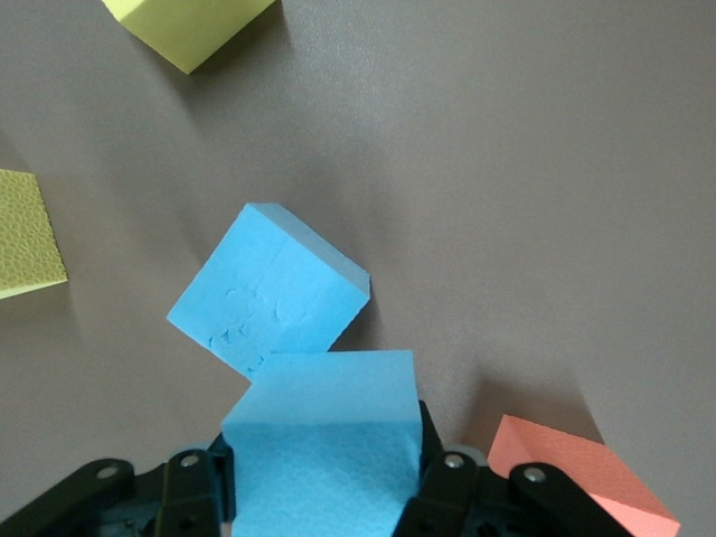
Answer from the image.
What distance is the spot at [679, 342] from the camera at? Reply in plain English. From where the picture was taken, the spot at [679, 342] is about 23.0 cm away.
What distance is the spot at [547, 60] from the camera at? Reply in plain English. From where the picture was taken, the spot at [547, 60] is about 21.4 cm away.
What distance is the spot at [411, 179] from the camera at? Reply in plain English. From where the picture was taken, the spot at [411, 179] is about 22.4 cm away.
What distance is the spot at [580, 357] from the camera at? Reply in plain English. From where the picture was taken, the spot at [580, 357] is about 23.3 cm away.
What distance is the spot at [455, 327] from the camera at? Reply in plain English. From where the picture was taken, the spot at [455, 327] is about 23.4 cm away.
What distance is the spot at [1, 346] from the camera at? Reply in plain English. From where the picture was taken, the spot at [1, 346] is about 24.5 cm away.
